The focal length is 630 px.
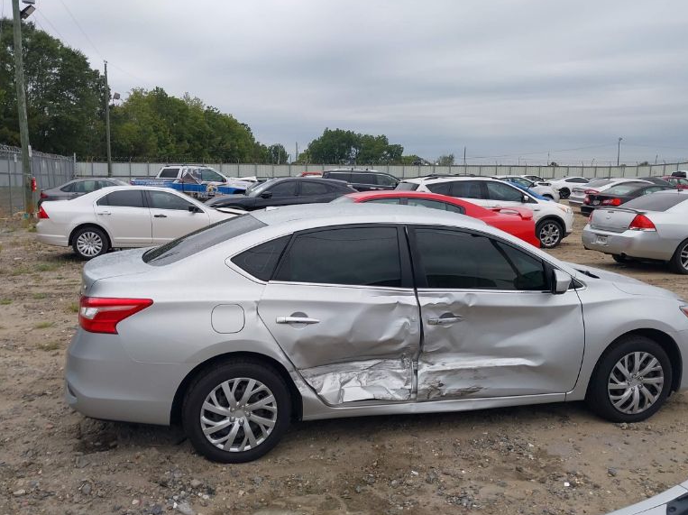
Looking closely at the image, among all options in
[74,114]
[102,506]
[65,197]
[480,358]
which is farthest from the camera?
[74,114]

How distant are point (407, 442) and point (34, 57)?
7021 centimetres

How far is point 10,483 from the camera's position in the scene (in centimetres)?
387

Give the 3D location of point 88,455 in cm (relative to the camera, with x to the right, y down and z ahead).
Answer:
(-173, 134, 423)

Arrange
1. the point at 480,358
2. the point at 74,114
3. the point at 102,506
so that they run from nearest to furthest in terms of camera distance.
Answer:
the point at 102,506 < the point at 480,358 < the point at 74,114

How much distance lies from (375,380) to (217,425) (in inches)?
42.7

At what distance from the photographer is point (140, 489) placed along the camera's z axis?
12.6ft

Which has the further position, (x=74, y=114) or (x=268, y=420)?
(x=74, y=114)

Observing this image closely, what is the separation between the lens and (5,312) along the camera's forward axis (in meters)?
8.20

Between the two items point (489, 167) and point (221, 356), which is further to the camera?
point (489, 167)

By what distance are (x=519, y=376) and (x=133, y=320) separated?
271 centimetres

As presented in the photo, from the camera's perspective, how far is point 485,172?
6441 centimetres

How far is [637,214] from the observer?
1110 cm

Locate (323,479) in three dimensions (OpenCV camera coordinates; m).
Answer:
(-0.13, 1.41, 4.00)

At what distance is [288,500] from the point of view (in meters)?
3.75

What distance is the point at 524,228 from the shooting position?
11.8 meters

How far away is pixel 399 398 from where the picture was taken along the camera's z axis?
432cm

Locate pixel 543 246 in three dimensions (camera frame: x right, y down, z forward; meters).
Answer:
(4.78, -0.26, 15.17)

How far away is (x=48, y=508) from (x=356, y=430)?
2.09 meters

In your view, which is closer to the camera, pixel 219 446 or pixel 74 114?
pixel 219 446

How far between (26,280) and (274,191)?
6808 mm

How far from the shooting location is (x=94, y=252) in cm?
1237

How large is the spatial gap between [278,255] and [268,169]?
5639 centimetres
